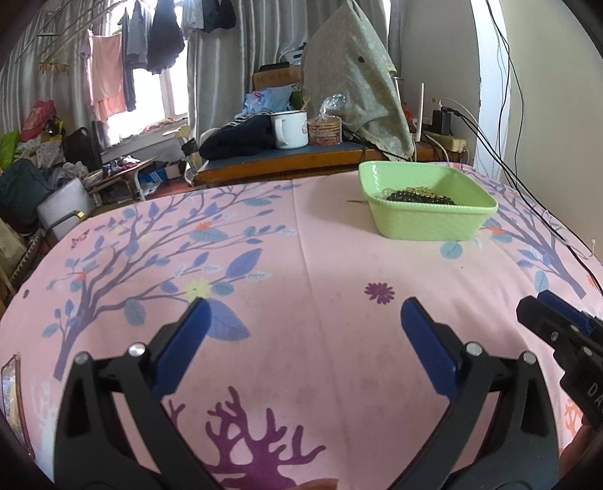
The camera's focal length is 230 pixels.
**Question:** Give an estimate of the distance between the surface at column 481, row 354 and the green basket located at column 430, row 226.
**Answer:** 20 centimeters.

